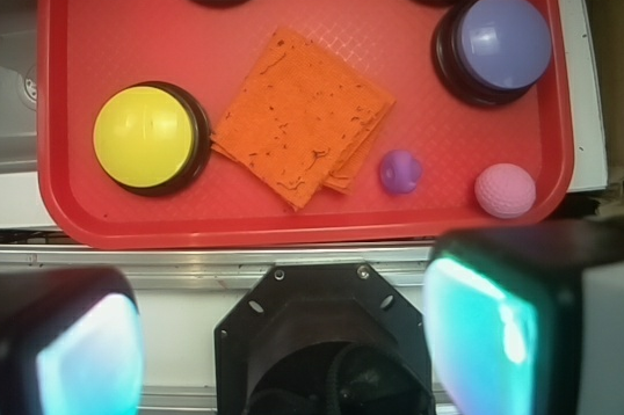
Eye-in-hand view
The real-world width of the pink ball is close to 4 centimetres.
The width across the toy works out to 3 centimetres.
The toy sits 27 centimetres from the camera.
